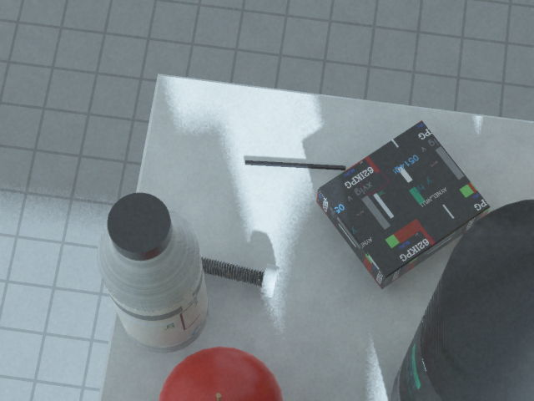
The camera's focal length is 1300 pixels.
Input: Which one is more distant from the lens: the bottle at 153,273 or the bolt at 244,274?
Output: The farther one is the bolt.
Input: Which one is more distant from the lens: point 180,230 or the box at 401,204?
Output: The farther one is the box at 401,204.
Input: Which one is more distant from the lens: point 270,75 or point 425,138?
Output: The farther one is point 270,75.
